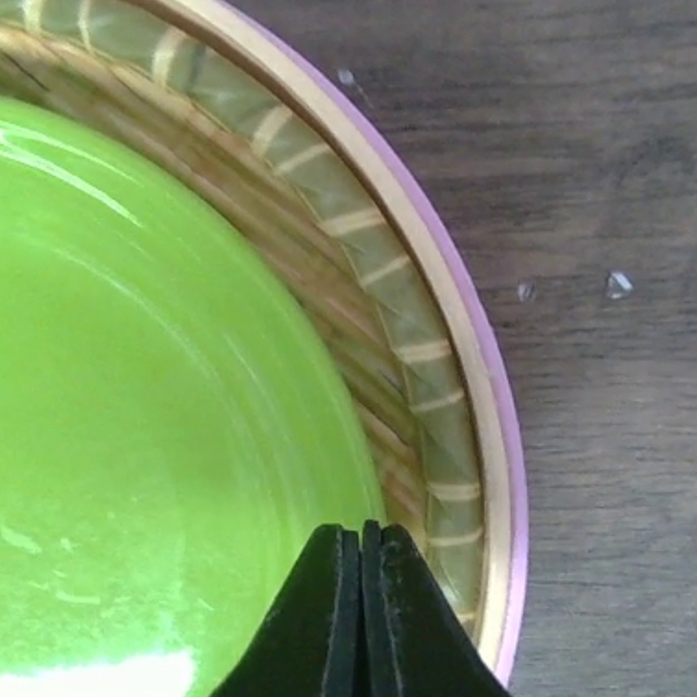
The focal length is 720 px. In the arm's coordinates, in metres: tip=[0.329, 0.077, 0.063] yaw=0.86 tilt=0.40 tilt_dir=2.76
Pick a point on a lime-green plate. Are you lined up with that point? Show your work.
Lime-green plate: at (61, 437)
Going straight down, the gripper lands at: (372, 528)
Error right in the picture ≈ -0.053 m
Error up in the picture ≈ 0.011 m
Picture right, in the arm's axes = (cos(yaw), sin(yaw)) = (cos(0.86), sin(0.86)) = (0.652, 0.758)
Picture up, in the arm's axes = (-sin(yaw), cos(yaw)) = (-0.758, 0.652)
Move = error right × picture right + error up × picture up = -0.053 × (0.652, 0.758) + 0.011 × (-0.758, 0.652) = (-0.043, -0.033) m
Target = tip + move = (0.329, 0.077) + (-0.043, -0.033) = (0.286, 0.044) m
Distance to move = √((-0.043)² + (-0.033)²) = 0.054 m
Lined up (within 0.02 m)? 0.054 ≥ 0.02, so no
